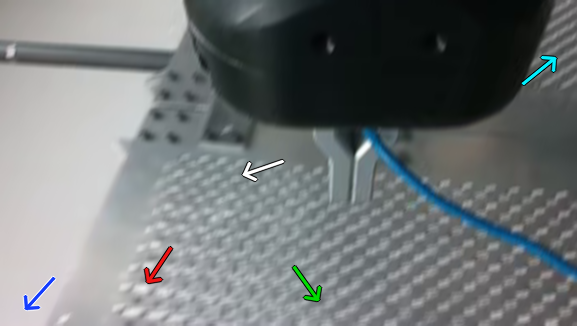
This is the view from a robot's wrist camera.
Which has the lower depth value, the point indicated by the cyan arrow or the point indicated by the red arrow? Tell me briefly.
The point indicated by the red arrow is closest.
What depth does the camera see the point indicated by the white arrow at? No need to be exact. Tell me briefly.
Its depth is about 500 mm.
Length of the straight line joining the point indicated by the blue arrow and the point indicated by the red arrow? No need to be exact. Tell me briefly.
I'd say 927 mm.
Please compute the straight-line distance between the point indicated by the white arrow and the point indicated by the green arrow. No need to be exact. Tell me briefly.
Just about 149 mm.
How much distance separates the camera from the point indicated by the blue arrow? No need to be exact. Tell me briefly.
Looks like 1202 mm.
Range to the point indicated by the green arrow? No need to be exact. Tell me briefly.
I'd say 414 mm.
